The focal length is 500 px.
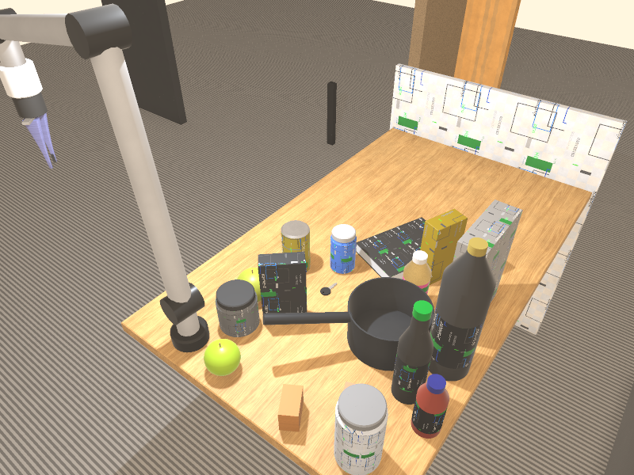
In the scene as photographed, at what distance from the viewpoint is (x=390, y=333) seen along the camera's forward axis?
1.05 metres

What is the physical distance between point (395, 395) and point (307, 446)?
7.43 inches

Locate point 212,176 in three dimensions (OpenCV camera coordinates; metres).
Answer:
(-0.567, -0.334, 2.717)

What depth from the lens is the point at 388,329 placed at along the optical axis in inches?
41.62

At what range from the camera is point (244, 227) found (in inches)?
93.13

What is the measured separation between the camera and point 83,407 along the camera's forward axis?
163.2 centimetres

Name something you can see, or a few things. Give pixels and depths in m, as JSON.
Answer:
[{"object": "bottle", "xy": [413, 355], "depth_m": 0.836}, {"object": "box", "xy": [283, 282], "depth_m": 0.998}, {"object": "can", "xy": [296, 239], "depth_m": 1.116}]

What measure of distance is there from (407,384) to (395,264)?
1.159 ft

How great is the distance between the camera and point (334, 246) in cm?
114.5

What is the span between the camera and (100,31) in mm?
654

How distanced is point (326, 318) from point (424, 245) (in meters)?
0.31

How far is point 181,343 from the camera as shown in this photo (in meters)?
1.00

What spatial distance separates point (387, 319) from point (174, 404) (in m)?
0.91

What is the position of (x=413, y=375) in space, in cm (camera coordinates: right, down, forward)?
(16.7, 24.0, 86.8)

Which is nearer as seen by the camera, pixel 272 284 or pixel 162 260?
pixel 162 260

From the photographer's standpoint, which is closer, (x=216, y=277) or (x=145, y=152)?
(x=145, y=152)

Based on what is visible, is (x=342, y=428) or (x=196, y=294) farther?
(x=196, y=294)

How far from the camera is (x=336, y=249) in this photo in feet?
3.76
